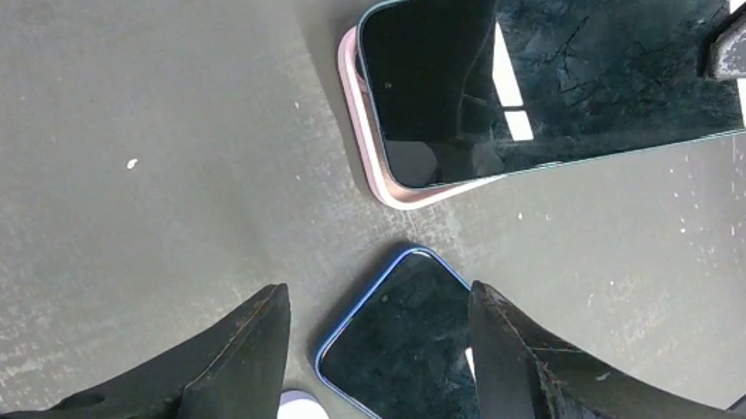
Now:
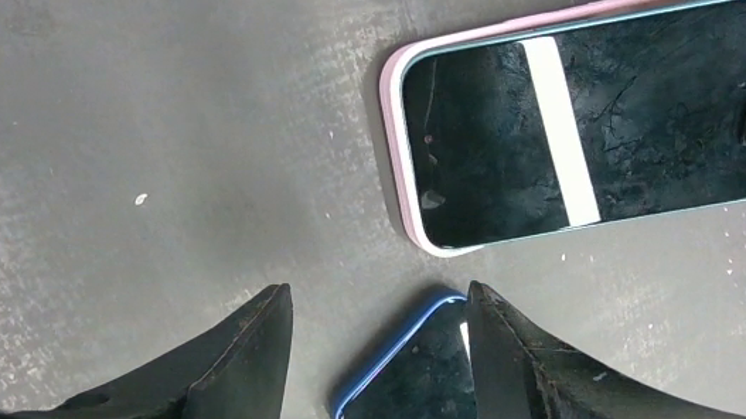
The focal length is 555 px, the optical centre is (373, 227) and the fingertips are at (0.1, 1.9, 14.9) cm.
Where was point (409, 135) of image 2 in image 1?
[371, 83]
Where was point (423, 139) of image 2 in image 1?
[384, 85]
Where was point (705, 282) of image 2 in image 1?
[661, 240]
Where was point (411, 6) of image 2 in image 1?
out of view
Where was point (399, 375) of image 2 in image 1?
[372, 323]
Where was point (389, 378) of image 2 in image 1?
[363, 325]
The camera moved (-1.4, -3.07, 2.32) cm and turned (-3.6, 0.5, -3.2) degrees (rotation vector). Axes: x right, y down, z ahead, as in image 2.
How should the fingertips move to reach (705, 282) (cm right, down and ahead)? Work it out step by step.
Match in image 1: (661, 240)
Lens distortion: small
Corrected for the turn = (661, 240) rotated by (3.6, -0.5, 3.2) degrees = (655, 221)
Disparity in y = 221 - 282 = -61 px
Pixels from centre = 221 - 227 = -6 px
Depth = (focal length · move down - pixels from centre · move ahead) / disparity = (555 · (-3.07) - (-6) · 2.32) / (-61) = (-1703.85 - (-13.92)) / (-61) = -1689.93 / (-61) = 27.7 cm
Right of the camera ≈ 16.8 cm
Down from the camera ≈ 2.8 cm
From the fingertips = (right, down, depth) - fingertips = (16.8, 2.8, 27.7) - (0.1, 1.9, 14.9) = (16.7, 0.9, 12.8) cm
Between the fingers? no
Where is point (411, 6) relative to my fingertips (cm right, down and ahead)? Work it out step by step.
Match in image 1: out of view, so can't triangulate
Estimated depth ≈ 18.4 cm
Right of the camera = (x - centre x) · depth / focal length = (411 - 373) · 18.4 / 555 = 1.3 cm
Down from the camera = (y - centre y) · depth / focal length = (6 - 227) · 18.4 / 555 = -7.3 cm
From the fingertips = (right, down, depth) - fingertips = (1.3, -7.3, 18.4) - (0.1, 1.9, 14.9) = (1.2, -9.2, 3.5) cm
Between the fingers? no
